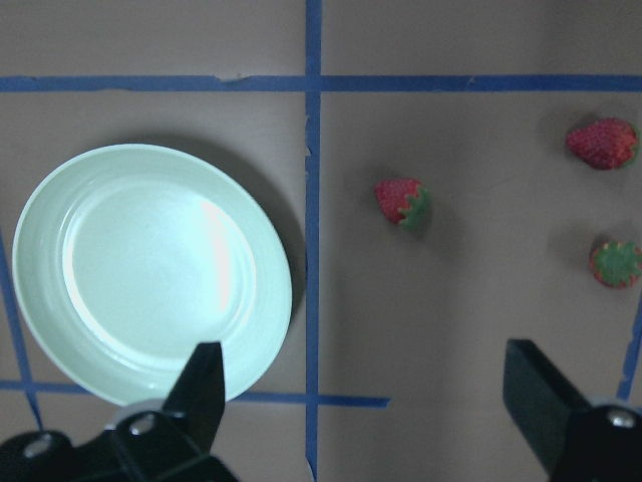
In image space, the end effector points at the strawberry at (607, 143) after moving up.
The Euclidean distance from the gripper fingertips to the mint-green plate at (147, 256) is 22.7 centimetres.
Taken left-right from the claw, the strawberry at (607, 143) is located 14.8 centimetres to the right.
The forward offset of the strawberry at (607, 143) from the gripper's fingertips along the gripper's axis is 13.5 centimetres.
